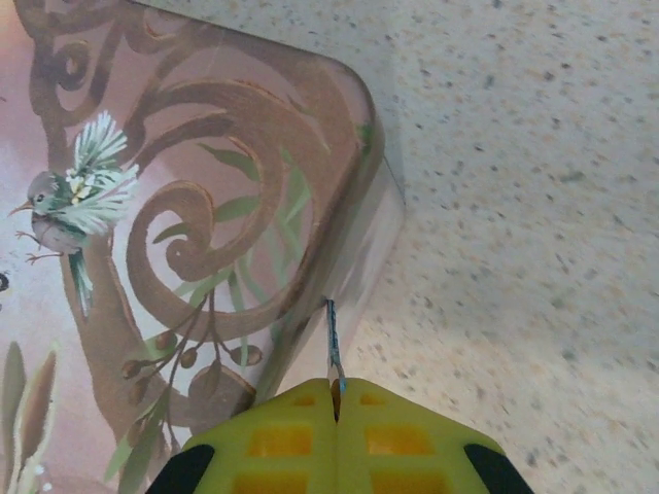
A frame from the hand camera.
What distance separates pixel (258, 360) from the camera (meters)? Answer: Close to 0.083 m.
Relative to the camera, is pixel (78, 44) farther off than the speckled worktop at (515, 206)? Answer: nope
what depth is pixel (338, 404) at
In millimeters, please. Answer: Maybe 78 mm.
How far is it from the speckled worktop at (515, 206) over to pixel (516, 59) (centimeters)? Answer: Straight line: 5.6 cm.
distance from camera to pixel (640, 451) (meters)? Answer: About 0.126 m from the camera.
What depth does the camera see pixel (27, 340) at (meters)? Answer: It's roughly 0.092 m from the lens.
